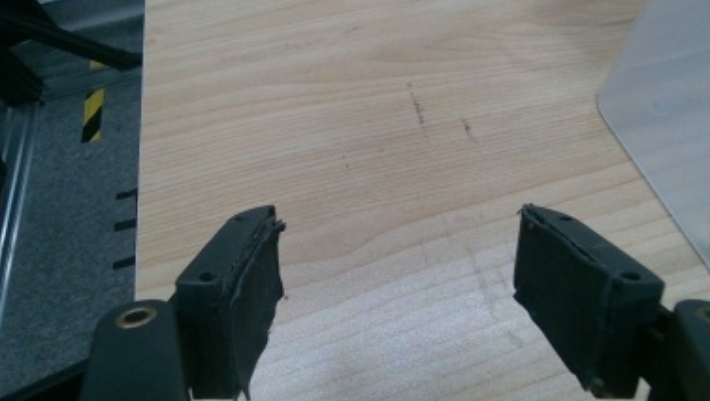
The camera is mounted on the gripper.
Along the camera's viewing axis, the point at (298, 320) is 16.8 cm out.
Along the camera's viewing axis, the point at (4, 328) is 82.2 cm out.
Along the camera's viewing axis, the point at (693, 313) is 6.5 cm out.
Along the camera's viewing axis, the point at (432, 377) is 15.2 cm out.
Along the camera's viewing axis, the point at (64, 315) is 82.2 cm out.
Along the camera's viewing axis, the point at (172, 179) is 21.0 cm out.
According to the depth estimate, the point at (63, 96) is 113.8 cm from the camera.
